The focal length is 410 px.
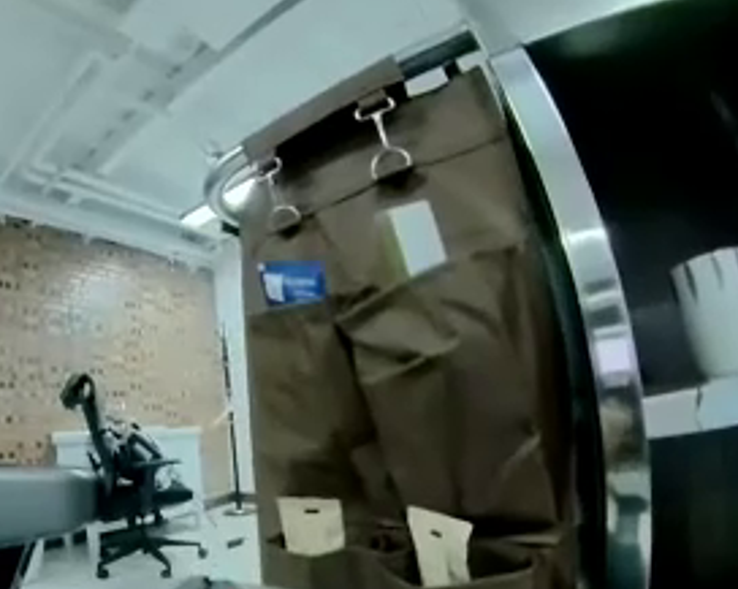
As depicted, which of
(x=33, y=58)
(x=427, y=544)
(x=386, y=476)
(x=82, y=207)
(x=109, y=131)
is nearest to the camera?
(x=427, y=544)

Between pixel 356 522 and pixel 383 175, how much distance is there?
0.276 m

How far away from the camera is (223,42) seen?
1.969 metres

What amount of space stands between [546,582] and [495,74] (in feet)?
1.079

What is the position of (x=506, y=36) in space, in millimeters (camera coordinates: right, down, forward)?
(105, -180, 287)

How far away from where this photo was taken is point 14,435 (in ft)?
6.682

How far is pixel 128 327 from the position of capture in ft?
10.578

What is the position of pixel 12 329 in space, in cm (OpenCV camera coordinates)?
(-259.7, 17.7, 226.0)

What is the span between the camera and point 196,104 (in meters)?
2.548

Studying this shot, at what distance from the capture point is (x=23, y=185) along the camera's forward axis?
2.517 m

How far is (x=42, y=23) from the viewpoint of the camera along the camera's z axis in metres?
1.550

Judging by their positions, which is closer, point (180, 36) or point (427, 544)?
point (427, 544)

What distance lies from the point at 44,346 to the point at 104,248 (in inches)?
45.04

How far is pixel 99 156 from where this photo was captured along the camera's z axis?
2.652 meters

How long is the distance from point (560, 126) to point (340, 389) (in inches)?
8.85

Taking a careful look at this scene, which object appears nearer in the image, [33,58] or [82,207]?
[33,58]

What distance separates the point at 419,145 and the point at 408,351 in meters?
0.170

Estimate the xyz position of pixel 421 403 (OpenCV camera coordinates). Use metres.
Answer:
(0.034, 0.065, 0.256)

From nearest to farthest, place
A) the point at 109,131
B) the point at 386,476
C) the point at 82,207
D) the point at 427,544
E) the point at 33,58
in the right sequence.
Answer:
the point at 427,544
the point at 386,476
the point at 33,58
the point at 109,131
the point at 82,207

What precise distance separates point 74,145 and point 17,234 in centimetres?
91.3

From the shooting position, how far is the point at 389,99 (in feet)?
1.090

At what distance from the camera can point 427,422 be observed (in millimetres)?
259

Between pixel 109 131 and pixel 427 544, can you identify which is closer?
pixel 427 544
